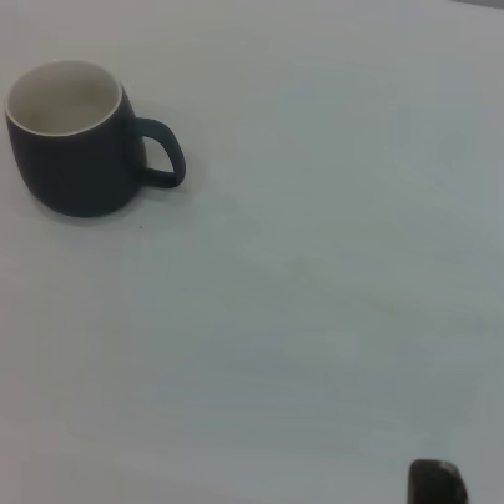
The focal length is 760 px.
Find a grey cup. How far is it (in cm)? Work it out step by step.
Location: (74, 155)
Edge pixels: (59, 61), (119, 208)
Span in pixels = √((119 − 59)² + (208 − 61)²) = 159 px
Physical span ≈ 11.4 cm
Depth = focal length × physical span ÷ span in pixels = 760 × 11.4 ÷ 159 = 54.5 cm
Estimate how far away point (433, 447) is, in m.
0.496
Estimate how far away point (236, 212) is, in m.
0.597
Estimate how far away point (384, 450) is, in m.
0.494
